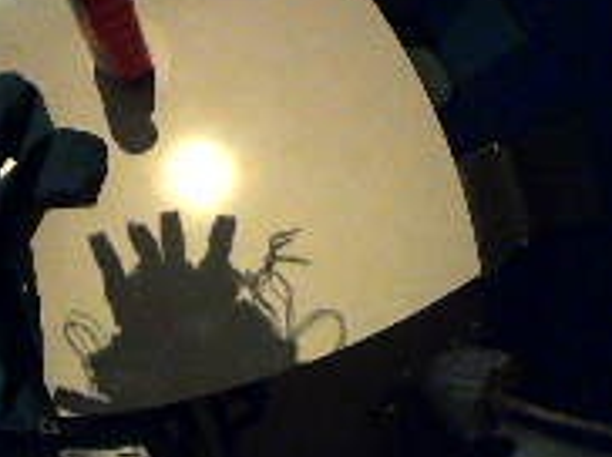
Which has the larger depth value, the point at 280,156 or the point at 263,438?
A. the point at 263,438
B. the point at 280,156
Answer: A
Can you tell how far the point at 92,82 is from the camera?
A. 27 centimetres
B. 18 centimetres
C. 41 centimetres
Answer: B
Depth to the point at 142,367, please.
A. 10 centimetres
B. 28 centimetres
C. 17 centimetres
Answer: C
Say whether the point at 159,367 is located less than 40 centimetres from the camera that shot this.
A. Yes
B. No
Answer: A
